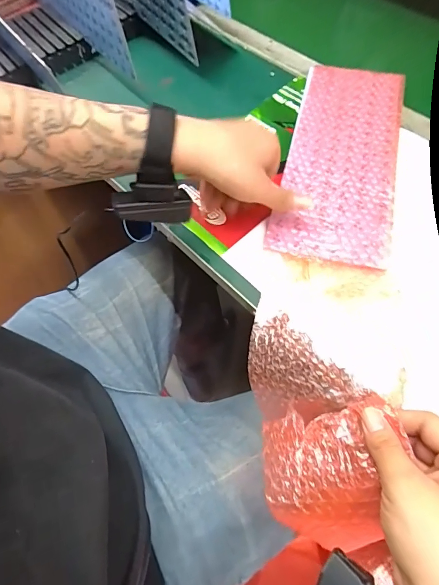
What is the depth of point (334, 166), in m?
0.42
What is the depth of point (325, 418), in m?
0.28
